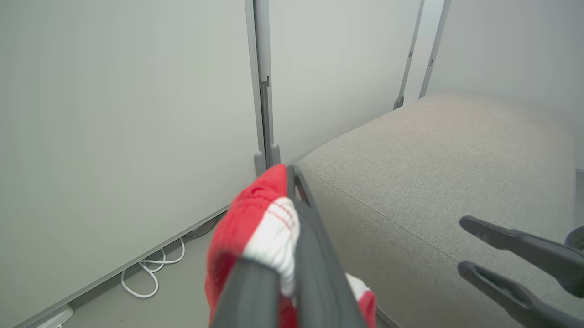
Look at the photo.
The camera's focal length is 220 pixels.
What is the depth value of the point at (449, 44) (mm)? Format: JSON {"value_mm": 1118}
What's the range from the camera to the point at (484, 73) (mm)? Format: JSON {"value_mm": 1043}
Say how much deeper the point at (450, 80) sits than the point at (376, 286). (Unit: mm) Format: JSON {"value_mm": 729}
please estimate depth for the point at (430, 97)
(Unit: mm) Format: JSON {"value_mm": 1012}
